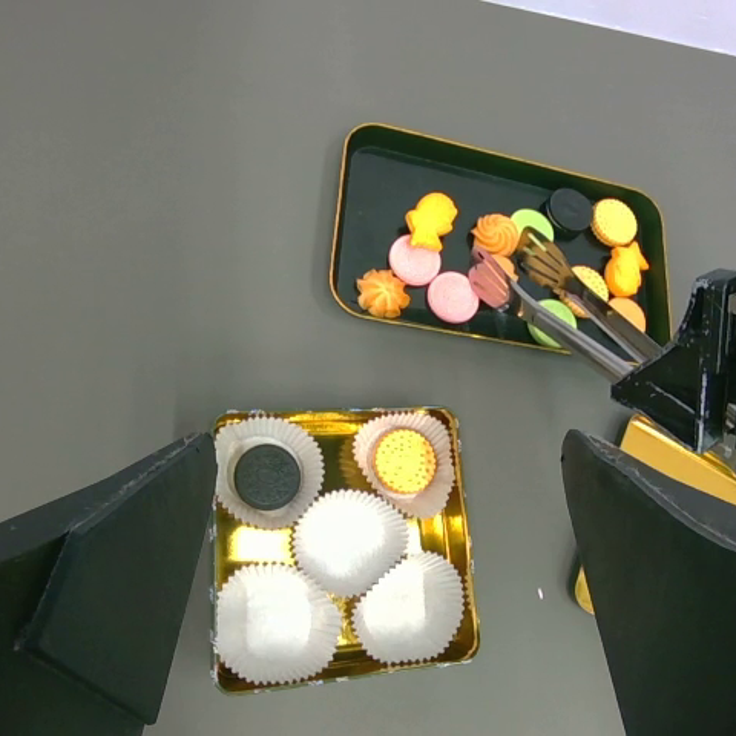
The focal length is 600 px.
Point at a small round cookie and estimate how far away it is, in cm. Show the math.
Position in the image: (453, 295)
Edges: (438, 274), (465, 323)
Apparent span = sqrt((465 - 438)^2 + (323 - 274)^2) = 56 px
Actual span: about 4.7 cm
Depth = focal length * actual span / apparent span = 600 * 4.7 / 56 = 50.4 cm
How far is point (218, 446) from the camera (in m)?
0.402
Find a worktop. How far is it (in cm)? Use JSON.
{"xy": [69, 184], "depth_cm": 45.3}
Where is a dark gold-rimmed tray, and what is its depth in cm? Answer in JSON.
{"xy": [391, 184], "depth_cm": 52.8}
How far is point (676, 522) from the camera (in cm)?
8.9
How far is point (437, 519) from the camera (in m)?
0.431
